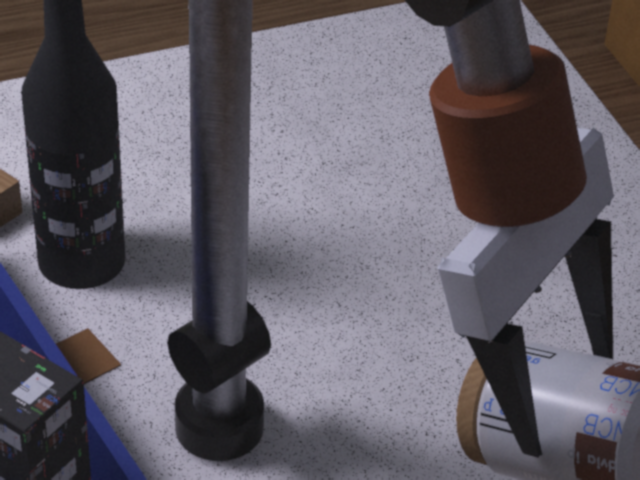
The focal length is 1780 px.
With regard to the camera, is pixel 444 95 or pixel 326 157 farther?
pixel 326 157

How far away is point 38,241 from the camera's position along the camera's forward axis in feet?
4.94

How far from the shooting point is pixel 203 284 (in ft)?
4.18

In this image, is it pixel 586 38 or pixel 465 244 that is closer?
pixel 465 244

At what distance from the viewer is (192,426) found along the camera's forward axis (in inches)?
53.77

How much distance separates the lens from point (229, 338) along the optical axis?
1311 millimetres

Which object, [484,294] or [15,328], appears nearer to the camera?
[484,294]

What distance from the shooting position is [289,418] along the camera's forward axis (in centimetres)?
142.0

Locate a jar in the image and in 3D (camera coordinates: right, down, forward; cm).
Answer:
[567,418], at (14.1, 10.1, 101.1)

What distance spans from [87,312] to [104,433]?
0.21 metres

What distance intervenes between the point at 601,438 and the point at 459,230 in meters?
0.61

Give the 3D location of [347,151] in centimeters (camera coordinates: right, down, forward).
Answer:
(2.6, -8.3, 166.7)

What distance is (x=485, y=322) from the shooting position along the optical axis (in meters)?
0.94

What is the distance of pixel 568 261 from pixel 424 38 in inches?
31.26

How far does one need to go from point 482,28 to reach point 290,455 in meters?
0.58

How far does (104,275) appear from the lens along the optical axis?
1518 mm

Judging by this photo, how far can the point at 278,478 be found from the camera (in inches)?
54.11

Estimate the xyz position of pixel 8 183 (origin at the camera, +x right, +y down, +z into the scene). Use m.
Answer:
(-0.273, -0.049, 1.559)
